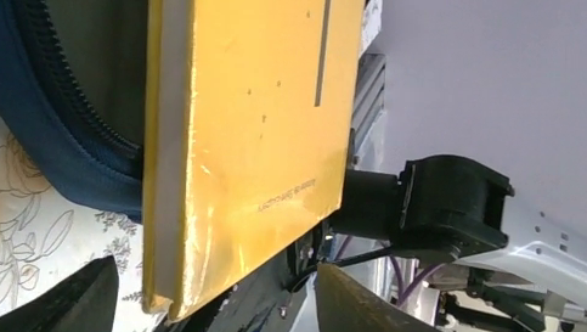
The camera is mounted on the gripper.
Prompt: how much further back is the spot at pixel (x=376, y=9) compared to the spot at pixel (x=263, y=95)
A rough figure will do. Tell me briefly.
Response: It's 506 mm farther away.

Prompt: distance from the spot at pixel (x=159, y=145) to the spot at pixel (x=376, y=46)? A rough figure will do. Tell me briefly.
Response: About 655 mm, straight-line.

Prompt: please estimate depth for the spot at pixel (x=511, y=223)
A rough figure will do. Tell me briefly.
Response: Maybe 457 mm.

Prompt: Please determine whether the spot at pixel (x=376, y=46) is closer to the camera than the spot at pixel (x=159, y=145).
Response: no

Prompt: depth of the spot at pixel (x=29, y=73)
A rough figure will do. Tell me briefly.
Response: Estimated at 112 mm.

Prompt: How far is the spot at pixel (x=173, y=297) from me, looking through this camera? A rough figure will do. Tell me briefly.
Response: It's about 129 mm away.

